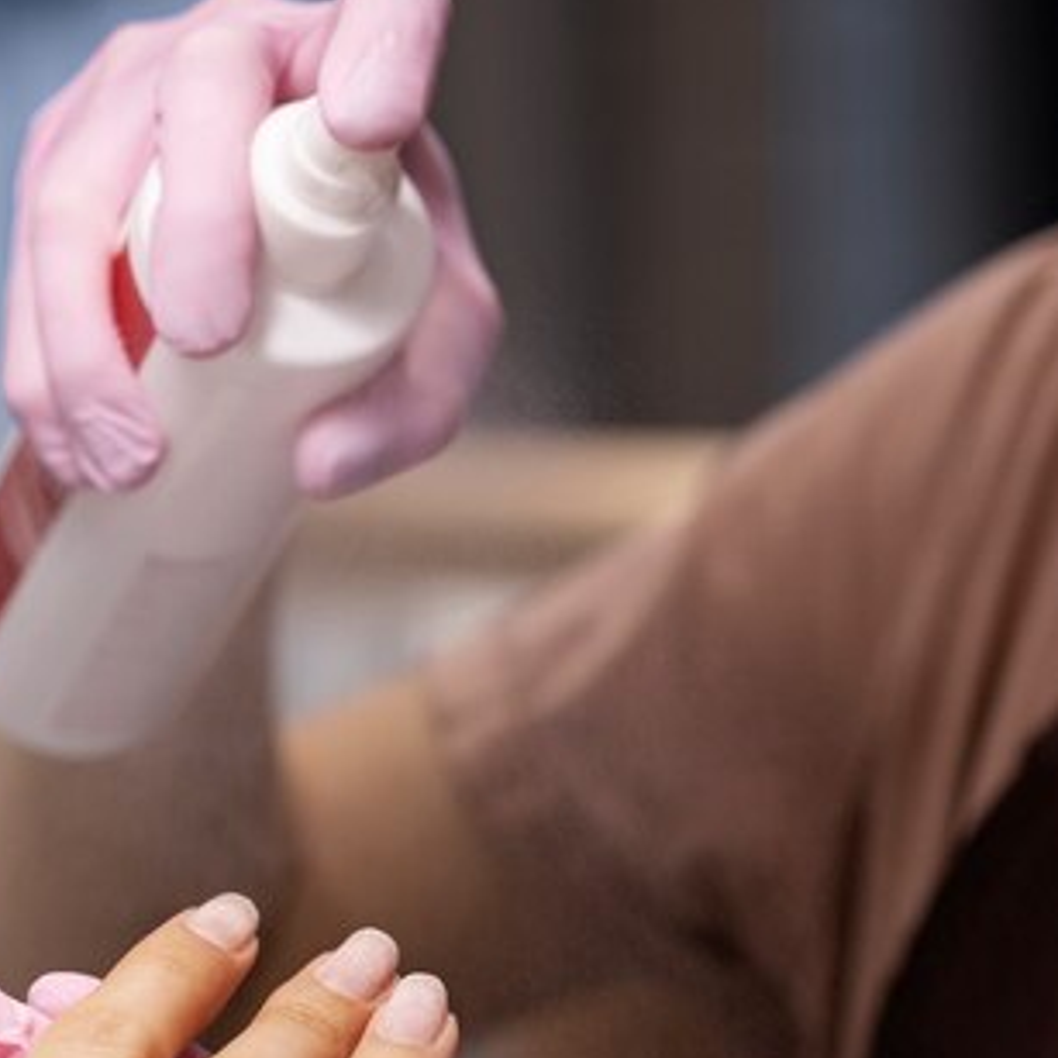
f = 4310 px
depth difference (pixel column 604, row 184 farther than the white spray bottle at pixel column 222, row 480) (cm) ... 21.7
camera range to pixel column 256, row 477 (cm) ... 91.0
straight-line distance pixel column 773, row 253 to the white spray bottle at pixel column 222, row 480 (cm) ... 29.1
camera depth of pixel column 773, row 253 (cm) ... 114.5
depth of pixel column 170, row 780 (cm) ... 97.3
